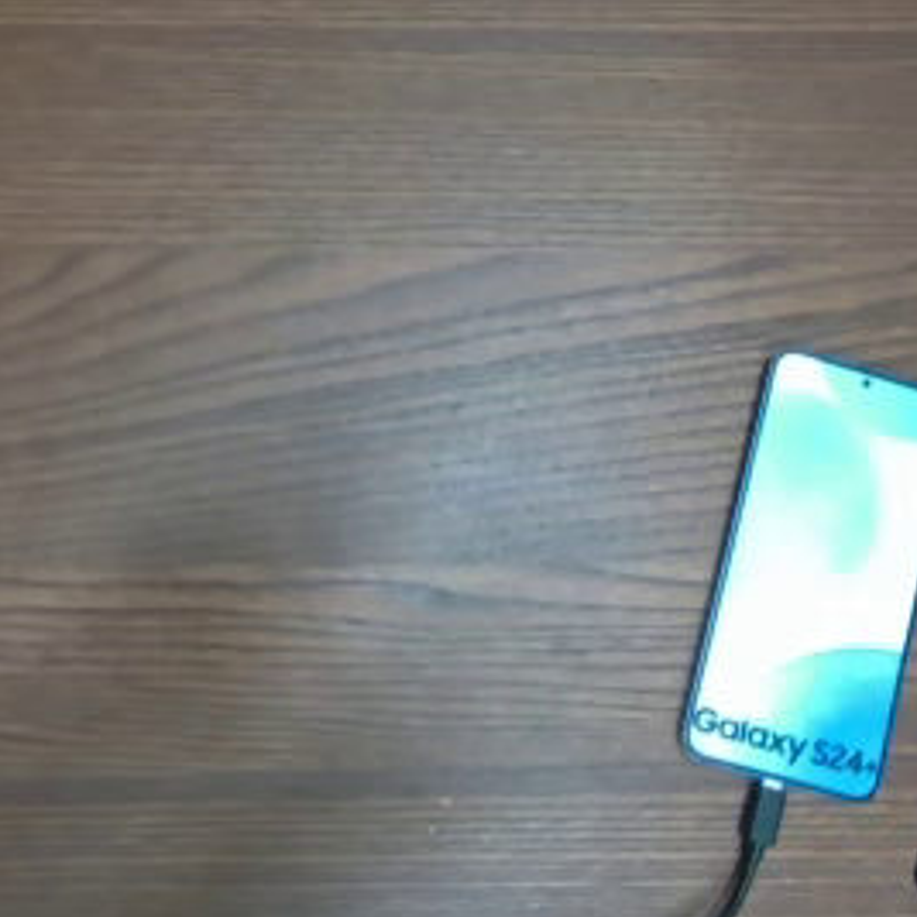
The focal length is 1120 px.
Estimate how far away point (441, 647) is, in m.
0.41
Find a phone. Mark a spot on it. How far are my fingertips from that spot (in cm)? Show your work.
Where the fingertips would meet: at (420, 819), depth ≈ 9.5 cm
Phone: at (846, 472), depth ≈ 42.3 cm
Ahead = object depth - fingertip depth = 42.3 - 9.5 = 32.8 cm
Right of the fingertips ≈ 15.8 cm
Down from the fingertips ≈ -1.6 cm
Straight-line distance = √(ahead² + right² + down²) = √(32.8² + 15.8² + (-1.6)²) = 36.4 cm
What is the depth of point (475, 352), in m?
0.43
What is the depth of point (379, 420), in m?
0.42
